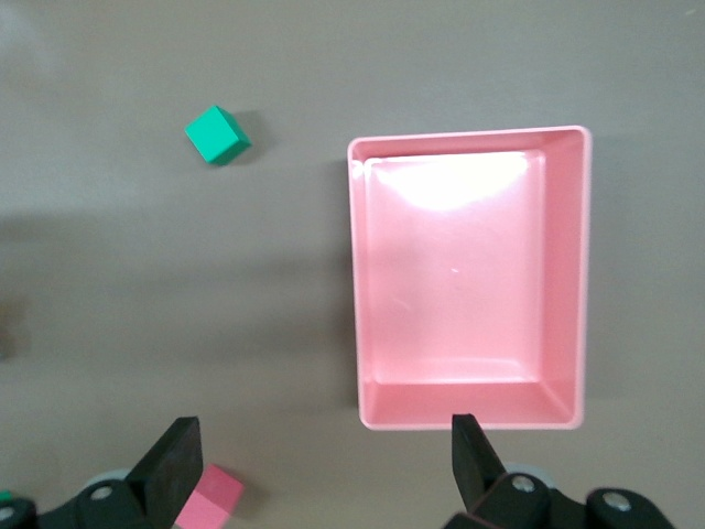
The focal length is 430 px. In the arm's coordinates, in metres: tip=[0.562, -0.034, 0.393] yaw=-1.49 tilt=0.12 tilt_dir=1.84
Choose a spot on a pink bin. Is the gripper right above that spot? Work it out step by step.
Pink bin: pixel (470, 219)
Where the gripper would land: (378, 269)
Gap right in the picture: about 0.117 m
Gap up in the picture: about 0.064 m
Picture right, in the arm's axes = (cos(yaw), sin(yaw)) = (cos(-1.49), sin(-1.49)) = (0.081, -0.997)
Picture up, in the arm's axes = (-sin(yaw), cos(yaw)) = (0.997, 0.081)
Move = gap right * picture right + gap up * picture up = 0.117 * (0.081, -0.997) + 0.064 * (0.997, 0.081) = (0.073, -0.111) m
Target = tip + move = (0.562, -0.034) + (0.073, -0.111) = (0.635, -0.145) m
Distance to move = sqrt(0.073^2 + (-0.111)^2) = 0.133 m
Lined up (within 0.02 m)? 0.133 >= 0.02, so no
